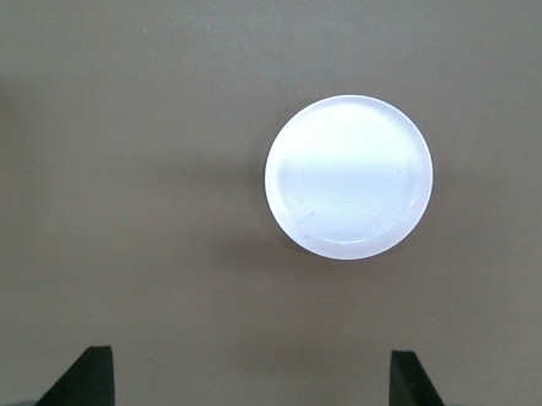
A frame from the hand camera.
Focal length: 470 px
What's the depth to the surface at (504, 356)? Measure in cm. Tell me briefly.
Close to 56.7 centimetres.

Distance of the surface at (115, 213) from the lens? Measure in cm. Tell me briefly.
55.0 centimetres, roughly.

depth of the surface at (410, 340)
Measure in cm. Tell me briefly.
Around 56.9 centimetres.

